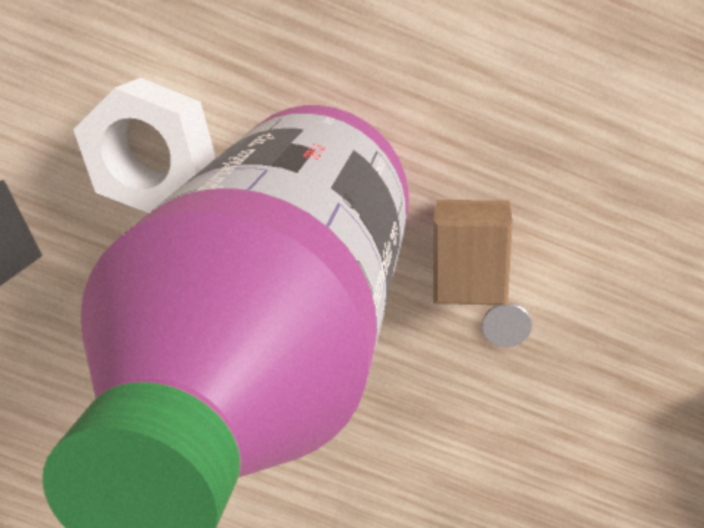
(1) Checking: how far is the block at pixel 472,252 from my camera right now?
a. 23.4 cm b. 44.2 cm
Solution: a.
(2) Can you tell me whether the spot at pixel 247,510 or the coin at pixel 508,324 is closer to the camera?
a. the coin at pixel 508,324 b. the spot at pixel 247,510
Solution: a.
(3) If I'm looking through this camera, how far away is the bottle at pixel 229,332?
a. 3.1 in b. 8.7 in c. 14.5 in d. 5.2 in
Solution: d.
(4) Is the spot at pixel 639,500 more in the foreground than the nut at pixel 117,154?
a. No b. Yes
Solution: a.
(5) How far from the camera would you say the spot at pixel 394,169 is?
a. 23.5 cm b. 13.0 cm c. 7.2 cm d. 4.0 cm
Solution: a.
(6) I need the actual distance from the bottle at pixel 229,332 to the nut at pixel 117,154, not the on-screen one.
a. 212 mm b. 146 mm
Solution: b.
